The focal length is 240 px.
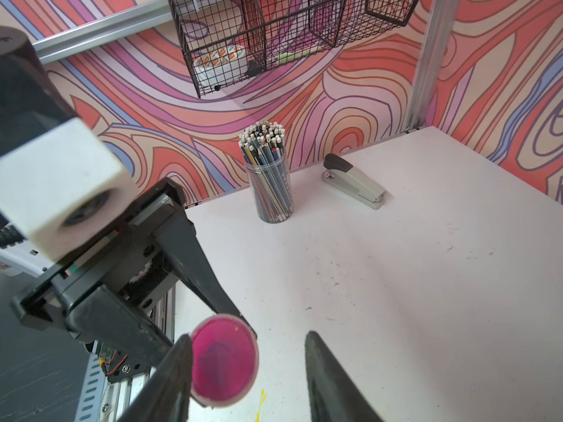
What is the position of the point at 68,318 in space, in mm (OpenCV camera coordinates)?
(-101, 48, 100)

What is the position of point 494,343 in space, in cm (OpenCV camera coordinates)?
(27.4, 16.1, 35.0)

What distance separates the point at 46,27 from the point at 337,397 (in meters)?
0.626

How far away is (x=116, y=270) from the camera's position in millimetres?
118

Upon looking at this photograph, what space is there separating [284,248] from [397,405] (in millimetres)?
266

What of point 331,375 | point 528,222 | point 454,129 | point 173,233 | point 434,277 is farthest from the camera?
point 454,129

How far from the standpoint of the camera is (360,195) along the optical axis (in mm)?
533

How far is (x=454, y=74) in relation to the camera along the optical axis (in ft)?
1.987

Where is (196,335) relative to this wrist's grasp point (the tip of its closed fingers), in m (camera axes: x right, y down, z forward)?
(-0.025, 0.000, 0.005)

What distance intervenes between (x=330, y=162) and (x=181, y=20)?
39.2 centimetres

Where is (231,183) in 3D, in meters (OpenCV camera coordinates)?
(-0.148, -0.075, 0.672)

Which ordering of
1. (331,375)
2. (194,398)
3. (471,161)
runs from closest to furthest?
(331,375)
(194,398)
(471,161)

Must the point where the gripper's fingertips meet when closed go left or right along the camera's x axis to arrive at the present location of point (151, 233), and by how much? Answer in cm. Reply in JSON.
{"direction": "left", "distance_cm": 6.5}

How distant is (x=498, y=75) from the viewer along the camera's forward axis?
1.732 feet

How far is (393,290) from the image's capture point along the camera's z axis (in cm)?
40.6

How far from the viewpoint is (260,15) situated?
1.397 ft

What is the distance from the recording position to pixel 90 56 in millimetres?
409

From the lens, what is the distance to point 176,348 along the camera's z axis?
7.9 cm

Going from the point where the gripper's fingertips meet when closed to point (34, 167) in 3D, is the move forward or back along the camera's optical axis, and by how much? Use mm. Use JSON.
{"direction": "back", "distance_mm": 40}

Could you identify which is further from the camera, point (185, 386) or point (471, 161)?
point (471, 161)

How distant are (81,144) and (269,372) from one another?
1.221 feet

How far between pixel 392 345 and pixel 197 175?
541 mm

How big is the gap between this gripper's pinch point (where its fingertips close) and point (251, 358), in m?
0.012

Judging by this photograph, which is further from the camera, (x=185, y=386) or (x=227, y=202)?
(x=227, y=202)

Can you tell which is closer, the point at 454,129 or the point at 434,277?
the point at 434,277

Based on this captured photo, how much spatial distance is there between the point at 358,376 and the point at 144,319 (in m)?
0.320

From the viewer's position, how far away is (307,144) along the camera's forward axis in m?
0.676
